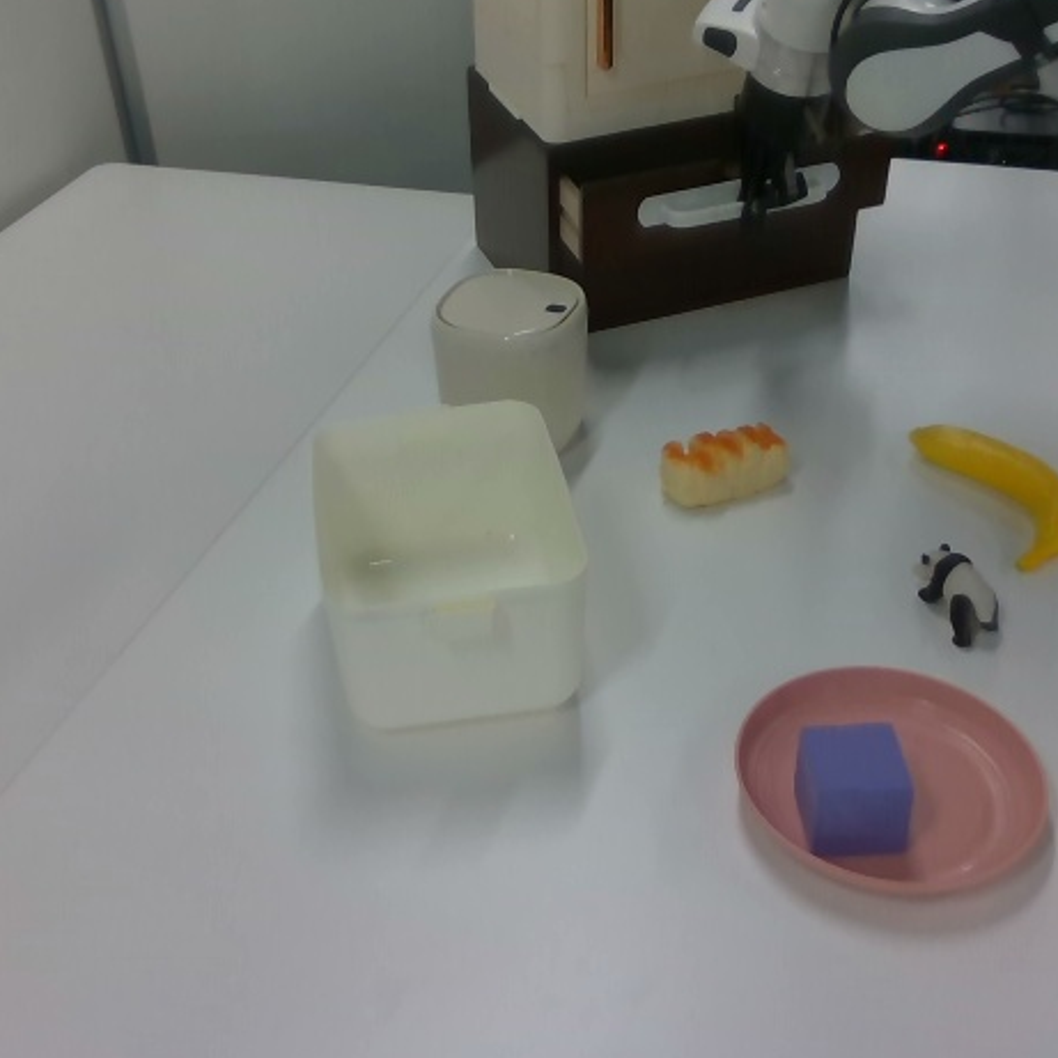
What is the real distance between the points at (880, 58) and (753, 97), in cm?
19.6
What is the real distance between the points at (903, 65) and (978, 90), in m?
0.06
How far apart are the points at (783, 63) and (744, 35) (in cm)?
4.1
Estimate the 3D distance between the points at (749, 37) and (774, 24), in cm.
3.0
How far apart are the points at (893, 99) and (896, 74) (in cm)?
1.9
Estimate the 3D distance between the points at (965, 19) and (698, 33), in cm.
26.3
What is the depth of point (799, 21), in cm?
110.1
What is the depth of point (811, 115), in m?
1.19
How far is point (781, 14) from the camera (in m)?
1.11
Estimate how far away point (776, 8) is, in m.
1.11
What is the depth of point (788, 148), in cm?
121.4
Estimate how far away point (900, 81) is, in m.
1.00
